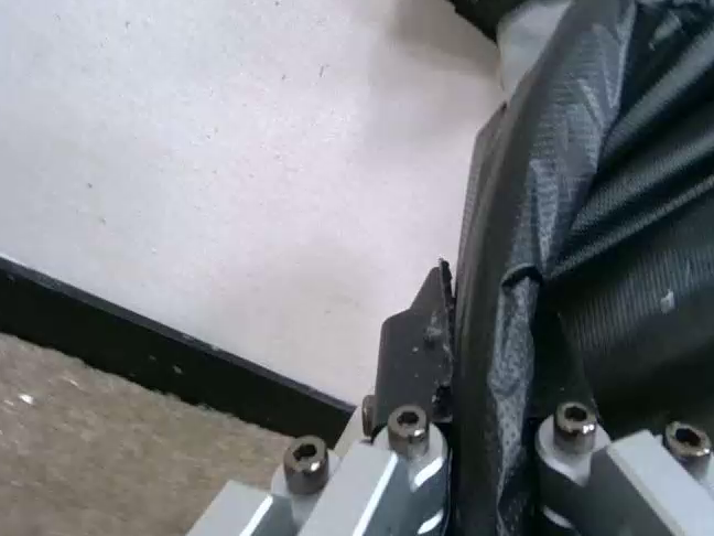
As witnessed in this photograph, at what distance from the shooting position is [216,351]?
1.819 ft

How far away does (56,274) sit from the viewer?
494 millimetres

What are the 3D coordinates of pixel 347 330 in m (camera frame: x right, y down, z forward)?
(-0.008, 0.050, 0.578)

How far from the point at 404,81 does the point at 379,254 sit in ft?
0.448

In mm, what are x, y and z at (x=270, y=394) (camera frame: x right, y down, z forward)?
(-90, 100, 583)

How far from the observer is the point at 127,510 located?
1.524 ft

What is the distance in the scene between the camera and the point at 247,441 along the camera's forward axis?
0.576 metres

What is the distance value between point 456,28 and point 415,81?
4.9 cm

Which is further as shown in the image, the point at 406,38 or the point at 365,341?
the point at 365,341

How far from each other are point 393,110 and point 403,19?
62 millimetres

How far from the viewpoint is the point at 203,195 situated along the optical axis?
487 mm

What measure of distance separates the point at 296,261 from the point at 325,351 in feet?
0.303

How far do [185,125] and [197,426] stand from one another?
0.228 metres

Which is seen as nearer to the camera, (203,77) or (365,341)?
(203,77)

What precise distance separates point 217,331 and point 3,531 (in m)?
0.202

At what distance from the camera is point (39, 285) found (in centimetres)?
48.6

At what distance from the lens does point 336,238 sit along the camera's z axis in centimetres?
52.8

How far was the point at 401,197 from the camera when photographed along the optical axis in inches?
20.52

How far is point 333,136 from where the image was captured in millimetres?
483

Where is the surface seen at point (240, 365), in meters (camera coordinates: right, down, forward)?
(-0.116, 0.074, 0.562)
